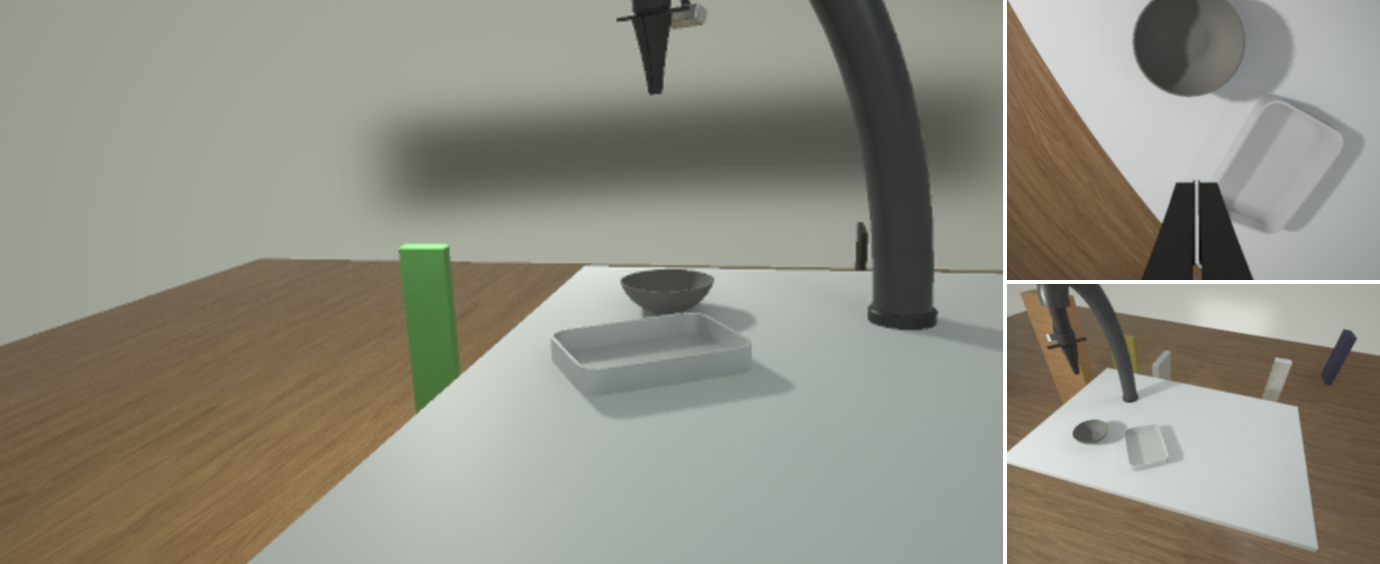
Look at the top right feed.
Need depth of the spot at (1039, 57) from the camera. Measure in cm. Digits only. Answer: 133.5
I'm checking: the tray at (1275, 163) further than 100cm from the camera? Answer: nope
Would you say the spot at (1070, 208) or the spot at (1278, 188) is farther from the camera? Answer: spot at (1070, 208)
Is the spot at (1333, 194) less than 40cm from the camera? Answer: nope
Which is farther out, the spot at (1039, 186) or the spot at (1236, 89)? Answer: spot at (1039, 186)
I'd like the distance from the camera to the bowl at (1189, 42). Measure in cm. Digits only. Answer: 41.8
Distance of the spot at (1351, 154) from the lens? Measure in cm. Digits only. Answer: 50.4
